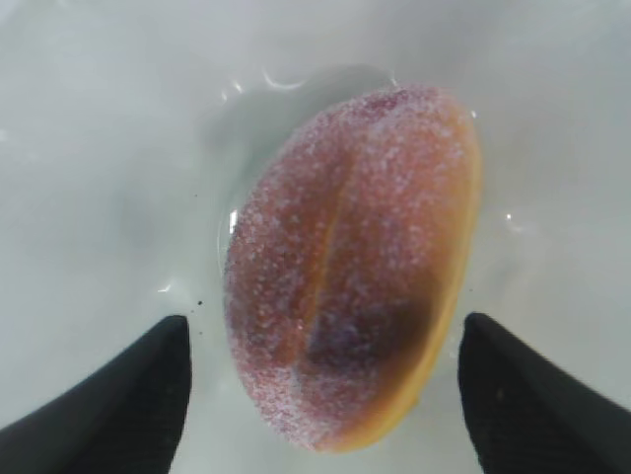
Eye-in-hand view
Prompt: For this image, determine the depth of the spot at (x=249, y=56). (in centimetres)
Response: 16.1 centimetres

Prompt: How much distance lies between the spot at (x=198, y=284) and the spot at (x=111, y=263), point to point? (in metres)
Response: 0.030 metres

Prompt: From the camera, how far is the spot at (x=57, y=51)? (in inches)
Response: 5.0 inches

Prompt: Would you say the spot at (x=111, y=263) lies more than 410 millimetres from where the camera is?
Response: No

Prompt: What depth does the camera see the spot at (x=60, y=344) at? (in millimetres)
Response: 178 millimetres

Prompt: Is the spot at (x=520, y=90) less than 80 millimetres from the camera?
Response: No

